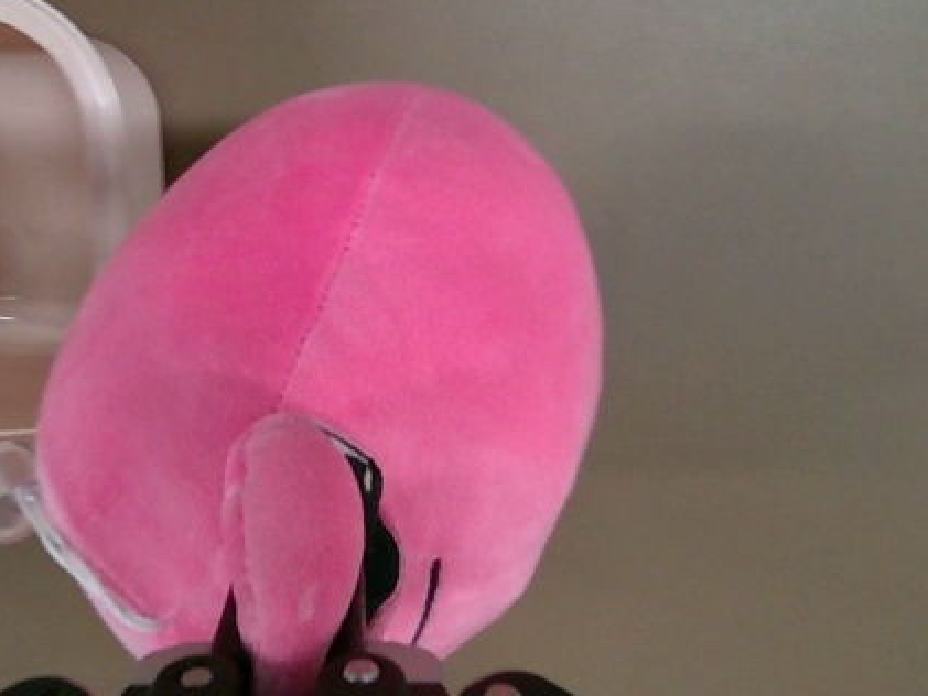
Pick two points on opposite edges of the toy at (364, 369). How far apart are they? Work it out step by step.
True size ≈ 14.7 cm
Edge pixels: (112, 627), (554, 177)
Size in pixels = √((554 - 112)² + (627 - 177)²) = 631 px
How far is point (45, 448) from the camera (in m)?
0.181
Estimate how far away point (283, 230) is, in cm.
19.5
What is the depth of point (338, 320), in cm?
18.4
